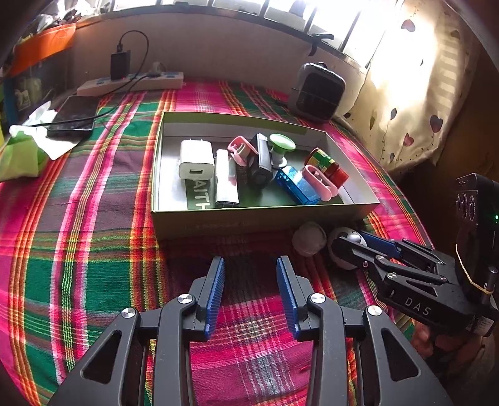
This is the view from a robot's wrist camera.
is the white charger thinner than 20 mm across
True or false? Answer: False
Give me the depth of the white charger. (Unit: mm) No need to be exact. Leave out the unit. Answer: 166
